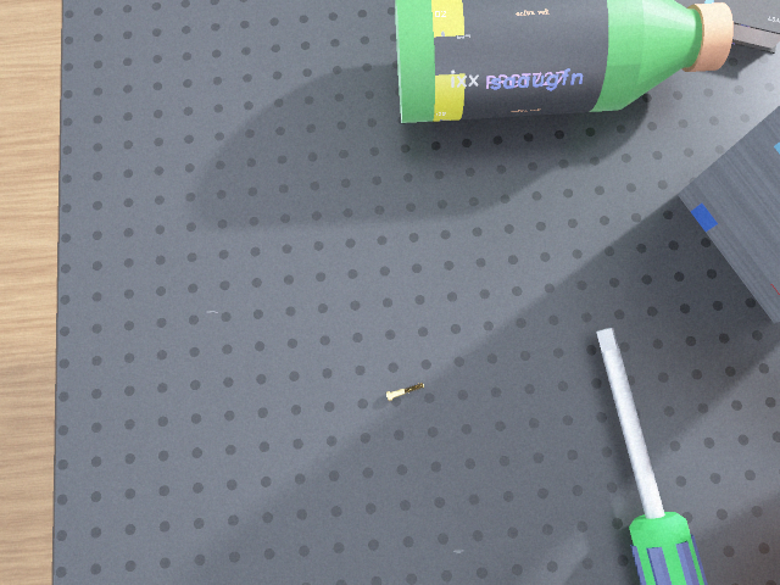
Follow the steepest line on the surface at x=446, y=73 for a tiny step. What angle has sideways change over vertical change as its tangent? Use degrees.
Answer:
43°
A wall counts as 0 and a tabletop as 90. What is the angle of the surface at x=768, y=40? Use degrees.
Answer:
1°
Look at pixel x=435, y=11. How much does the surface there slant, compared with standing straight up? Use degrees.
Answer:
87°
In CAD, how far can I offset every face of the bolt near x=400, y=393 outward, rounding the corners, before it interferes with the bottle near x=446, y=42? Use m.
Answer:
0.124 m
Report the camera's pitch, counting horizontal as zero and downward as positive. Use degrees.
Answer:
78°
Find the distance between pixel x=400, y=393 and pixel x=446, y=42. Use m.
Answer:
0.158 m
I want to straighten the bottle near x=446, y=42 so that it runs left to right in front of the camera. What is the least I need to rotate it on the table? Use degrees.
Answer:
3°
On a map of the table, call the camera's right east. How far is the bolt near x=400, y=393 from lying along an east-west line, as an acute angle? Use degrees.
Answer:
18°
